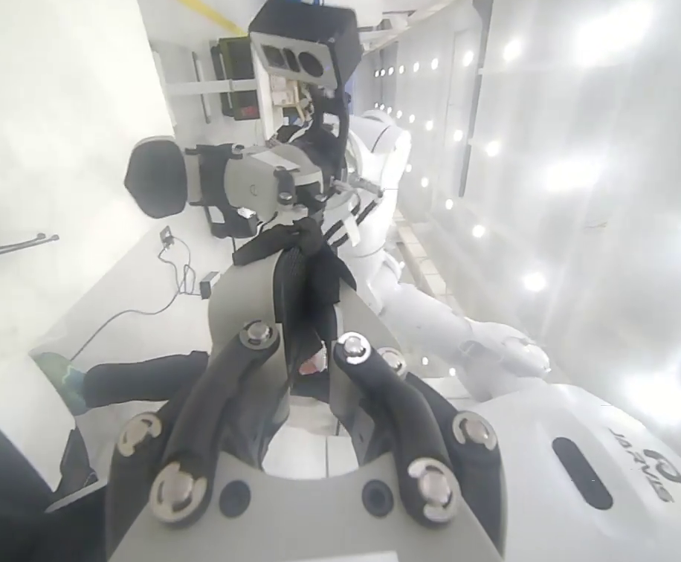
Along the viewing direction, how far away is the point at (482, 151)? Answer in inches. Roughly is fine. 221 inches
How far from the camera would you say the point at (42, 199) is? Answer in inches. Roughly is fine. 12 inches
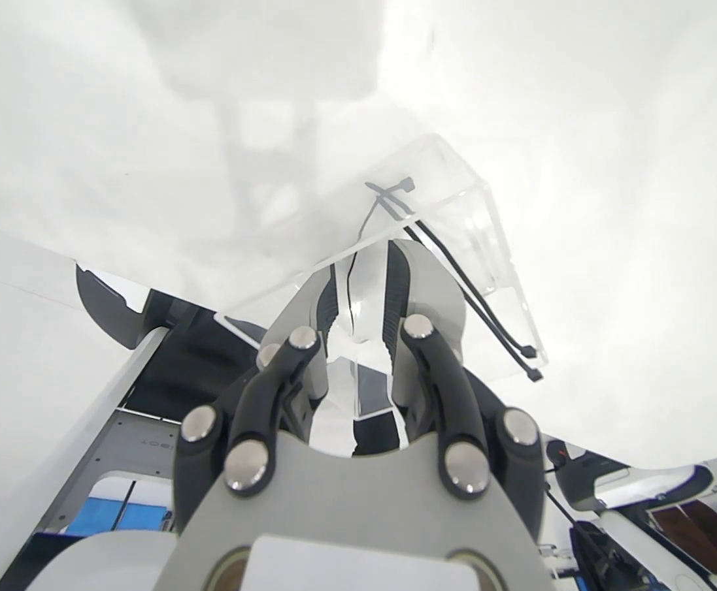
Along the viewing direction, how far away is the point at (444, 68)? Answer in inches. Roughly is fine. 3 inches
How far from the camera would you say the point at (643, 445) is? Answer in inches. Roughly is fine. 13 inches
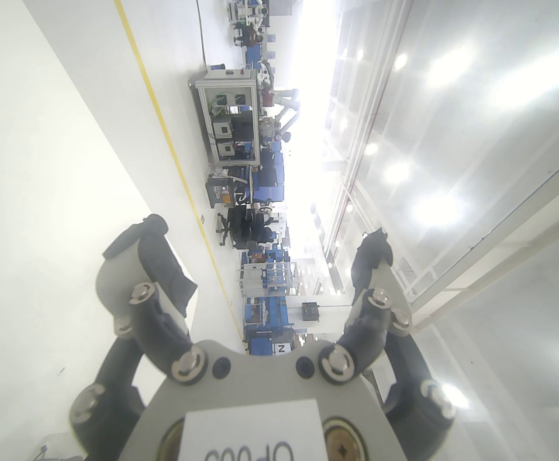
Along the viewing direction, how far away is the equipment cabinet at (227, 118)? Answer in inches. Roughly is fine. 122 inches
How far from the camera would you say the point at (432, 311) is? Answer in inches. Roughly is fine. 178 inches
